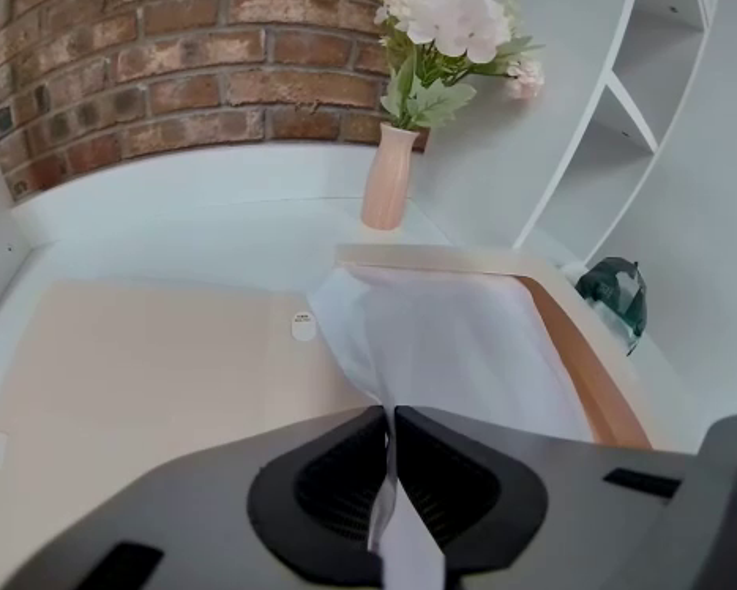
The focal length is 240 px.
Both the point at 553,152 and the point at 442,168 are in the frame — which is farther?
the point at 442,168

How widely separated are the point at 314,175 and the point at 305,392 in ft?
0.976

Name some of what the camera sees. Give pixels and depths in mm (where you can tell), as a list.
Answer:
- white paper sheet [450, 343]
- round white sticker [303, 330]: 197 mm
- pale beige card folder [127, 392]

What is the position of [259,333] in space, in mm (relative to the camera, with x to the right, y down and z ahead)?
(-90, 32, 189)

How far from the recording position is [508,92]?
0.151 metres

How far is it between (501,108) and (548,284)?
0.201 metres

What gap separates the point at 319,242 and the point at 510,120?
258 millimetres

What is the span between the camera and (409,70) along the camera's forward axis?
0.161 m

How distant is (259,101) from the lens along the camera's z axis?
287 mm

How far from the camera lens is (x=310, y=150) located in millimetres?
302

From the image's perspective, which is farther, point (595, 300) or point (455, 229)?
point (455, 229)

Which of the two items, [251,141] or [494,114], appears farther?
[251,141]

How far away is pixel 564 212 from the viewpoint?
0.363 metres

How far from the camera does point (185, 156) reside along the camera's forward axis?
0.819 feet

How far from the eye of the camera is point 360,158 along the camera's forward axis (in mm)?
331

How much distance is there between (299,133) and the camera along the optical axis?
1.123 feet

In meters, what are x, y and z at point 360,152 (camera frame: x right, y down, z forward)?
(-0.015, -0.213, 0.324)

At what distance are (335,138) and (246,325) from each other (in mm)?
345
